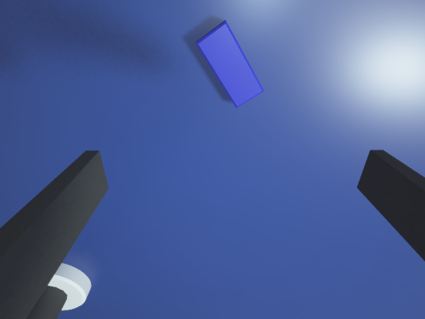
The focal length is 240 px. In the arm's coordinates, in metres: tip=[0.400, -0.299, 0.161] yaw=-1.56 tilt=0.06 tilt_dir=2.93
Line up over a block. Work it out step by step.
Block: at (229, 64)
Where the gripper would land: (223, 88)
Offset right in the picture ~ 0.003 m
Offset up in the picture ~ 0.021 m
Picture right, in the arm's axes = (cos(yaw), sin(yaw)) = (cos(-1.56), sin(-1.56)) = (0.011, -1.000)
Picture up, in the arm's axes = (-sin(yaw), cos(yaw)) = (1.000, 0.011)
Move = offset right * picture right + offset up * picture up = 0.003 * (0.011, -1.000) + 0.021 * (1.000, 0.011) = (0.021, -0.003) m
New position = tip + move = (0.400, -0.299) + (0.021, -0.003) = (0.421, -0.302) m
Length of the move = sqrt(0.021**2 + (-0.003)**2) = 0.021 m
Lined up to begin with (within 0.02 m)? 0.021 >= 0.02, so no
